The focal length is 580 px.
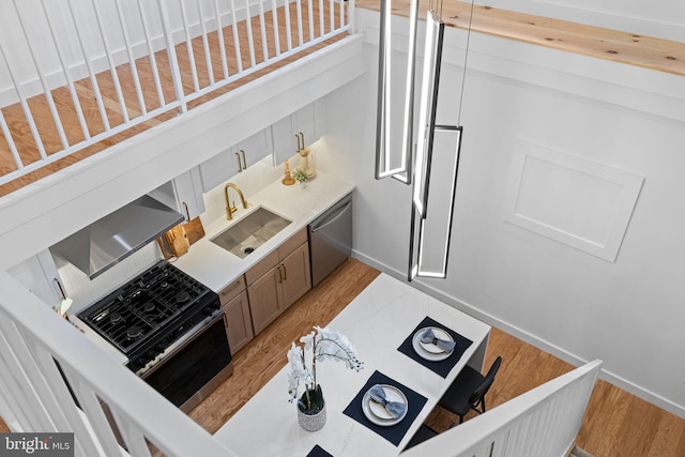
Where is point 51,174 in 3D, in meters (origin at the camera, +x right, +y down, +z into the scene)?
(-1.48, -0.27, 2.96)

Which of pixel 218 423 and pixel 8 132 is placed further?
pixel 218 423

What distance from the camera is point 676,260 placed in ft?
13.1

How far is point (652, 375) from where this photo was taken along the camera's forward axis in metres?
4.58

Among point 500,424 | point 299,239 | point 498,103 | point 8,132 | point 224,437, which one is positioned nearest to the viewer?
point 500,424

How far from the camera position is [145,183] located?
3396mm

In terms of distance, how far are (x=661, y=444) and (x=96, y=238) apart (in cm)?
439

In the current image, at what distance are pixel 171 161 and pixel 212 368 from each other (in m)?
1.96

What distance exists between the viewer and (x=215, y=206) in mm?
5109

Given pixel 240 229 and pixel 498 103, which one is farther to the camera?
pixel 240 229

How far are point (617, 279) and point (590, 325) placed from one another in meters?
0.53

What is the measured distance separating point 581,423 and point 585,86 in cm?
236

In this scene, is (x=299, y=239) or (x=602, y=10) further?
(x=299, y=239)

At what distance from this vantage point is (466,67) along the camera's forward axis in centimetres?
428

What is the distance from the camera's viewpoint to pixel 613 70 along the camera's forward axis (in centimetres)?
365

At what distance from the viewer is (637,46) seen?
12.5ft

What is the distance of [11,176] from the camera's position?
2.77 m

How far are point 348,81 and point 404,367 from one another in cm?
238

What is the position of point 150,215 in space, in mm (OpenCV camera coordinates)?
(-1353, -90, 4090)

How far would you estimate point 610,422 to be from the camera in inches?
180

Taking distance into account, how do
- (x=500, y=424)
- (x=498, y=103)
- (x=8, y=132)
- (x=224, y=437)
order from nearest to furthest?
(x=500, y=424), (x=8, y=132), (x=224, y=437), (x=498, y=103)

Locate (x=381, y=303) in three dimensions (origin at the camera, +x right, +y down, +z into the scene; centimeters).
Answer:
(30, 58, 450)

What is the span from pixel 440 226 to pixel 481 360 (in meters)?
1.22
